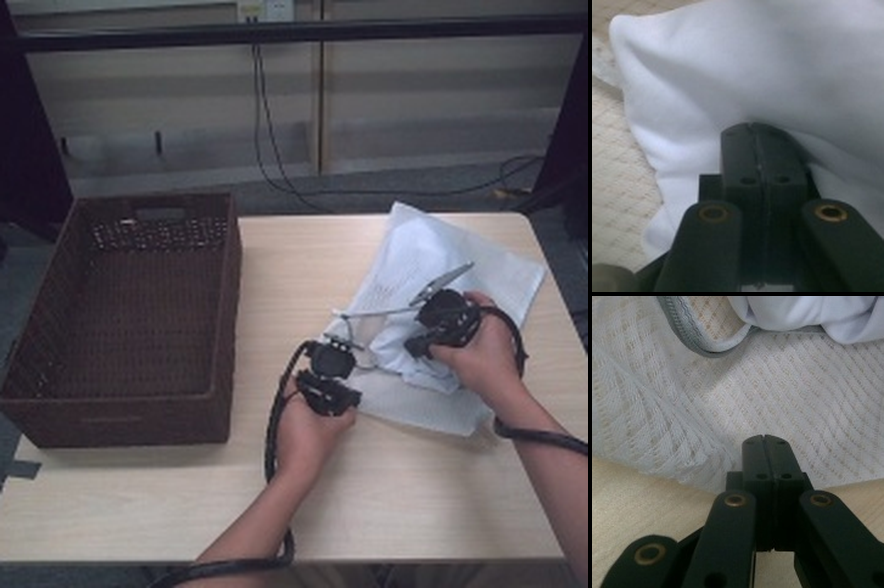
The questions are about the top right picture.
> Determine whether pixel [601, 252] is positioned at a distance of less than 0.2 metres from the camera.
yes
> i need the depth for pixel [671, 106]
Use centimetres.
11.2 centimetres
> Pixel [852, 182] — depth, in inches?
4.1 inches
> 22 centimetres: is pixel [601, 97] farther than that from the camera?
no
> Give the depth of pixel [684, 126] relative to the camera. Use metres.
0.114 metres
